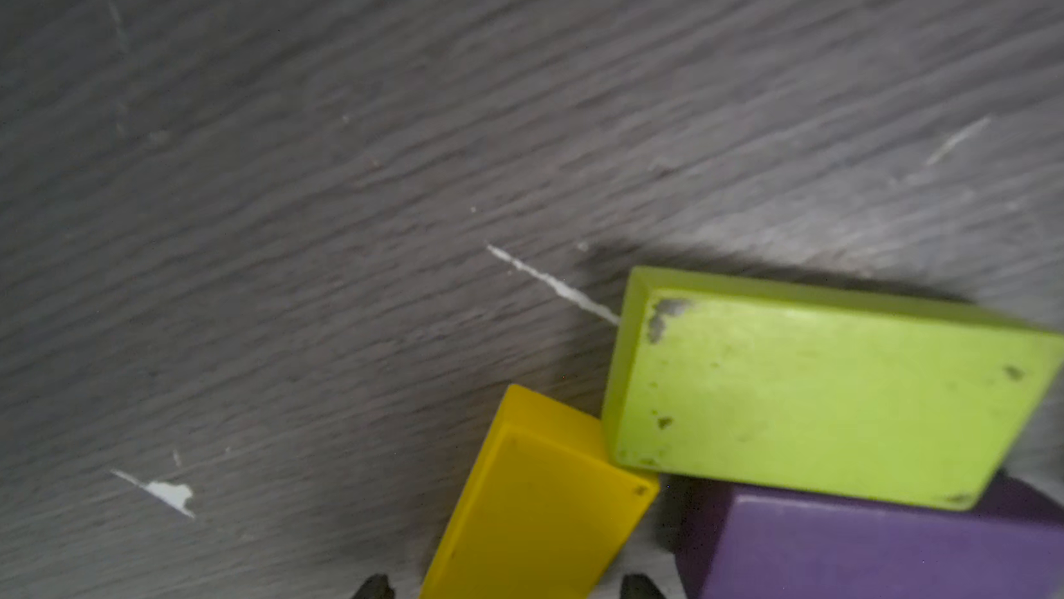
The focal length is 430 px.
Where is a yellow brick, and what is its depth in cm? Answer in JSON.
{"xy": [521, 543], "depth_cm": 8.1}
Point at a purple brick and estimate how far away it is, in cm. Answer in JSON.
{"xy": [878, 569], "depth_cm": 7.7}
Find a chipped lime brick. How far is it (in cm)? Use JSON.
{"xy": [819, 388], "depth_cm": 6.5}
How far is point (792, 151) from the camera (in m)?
0.067
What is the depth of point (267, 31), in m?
0.066
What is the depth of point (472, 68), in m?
0.066
